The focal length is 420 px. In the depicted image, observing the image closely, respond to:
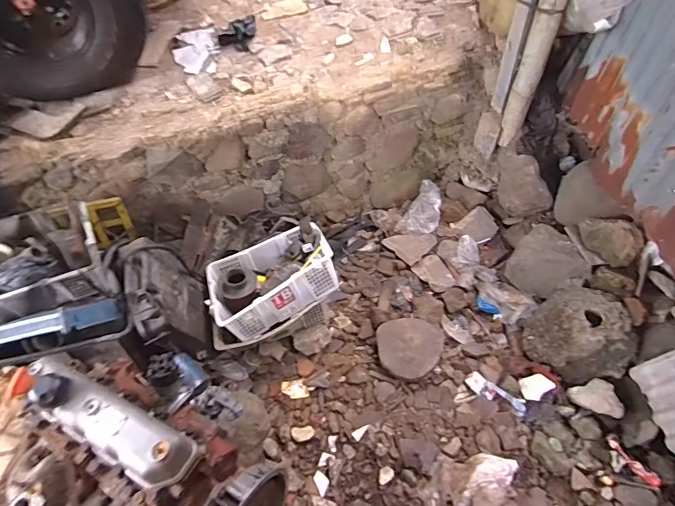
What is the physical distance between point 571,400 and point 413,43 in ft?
5.034

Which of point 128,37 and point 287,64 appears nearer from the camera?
point 128,37

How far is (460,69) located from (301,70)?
0.688 meters

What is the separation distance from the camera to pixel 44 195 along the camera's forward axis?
1.561 metres

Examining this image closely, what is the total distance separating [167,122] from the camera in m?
1.591

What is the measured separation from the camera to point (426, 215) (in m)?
2.019

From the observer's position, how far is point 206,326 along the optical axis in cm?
155.5

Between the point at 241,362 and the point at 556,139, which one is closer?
the point at 241,362

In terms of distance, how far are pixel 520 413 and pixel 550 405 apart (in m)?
0.114

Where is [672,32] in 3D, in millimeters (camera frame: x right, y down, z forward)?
(958, -631, 1205)

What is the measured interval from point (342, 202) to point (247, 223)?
0.453 metres

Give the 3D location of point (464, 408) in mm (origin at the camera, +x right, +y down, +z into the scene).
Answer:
(458, 561, 1515)

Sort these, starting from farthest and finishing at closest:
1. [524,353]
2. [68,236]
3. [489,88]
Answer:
[489,88] > [524,353] > [68,236]

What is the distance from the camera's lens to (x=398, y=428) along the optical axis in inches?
59.16

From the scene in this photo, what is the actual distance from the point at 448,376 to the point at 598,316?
1.830 ft

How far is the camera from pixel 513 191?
6.118ft

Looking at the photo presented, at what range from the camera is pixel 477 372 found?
1.600 meters

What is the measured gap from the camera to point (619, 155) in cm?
145.2

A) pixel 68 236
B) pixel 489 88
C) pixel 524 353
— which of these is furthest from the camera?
pixel 489 88

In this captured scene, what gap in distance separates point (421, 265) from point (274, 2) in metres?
1.448

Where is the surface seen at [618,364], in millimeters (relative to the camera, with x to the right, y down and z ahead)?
(974, 385, 1460)

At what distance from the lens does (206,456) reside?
3.106 feet

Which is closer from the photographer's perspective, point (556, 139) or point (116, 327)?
point (116, 327)
